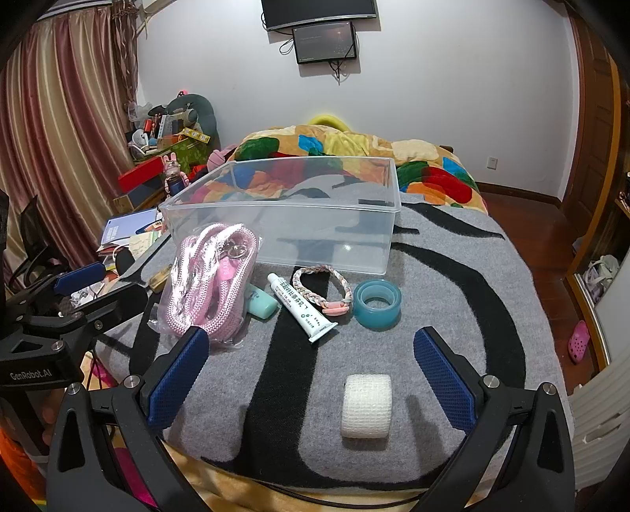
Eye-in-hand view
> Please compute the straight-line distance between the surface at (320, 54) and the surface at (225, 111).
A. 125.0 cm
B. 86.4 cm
B
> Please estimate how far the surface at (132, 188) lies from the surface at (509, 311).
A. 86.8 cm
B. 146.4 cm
B
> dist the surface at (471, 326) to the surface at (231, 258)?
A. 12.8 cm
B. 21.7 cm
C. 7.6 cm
B
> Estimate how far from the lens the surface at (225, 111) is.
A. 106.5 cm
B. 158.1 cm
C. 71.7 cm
B
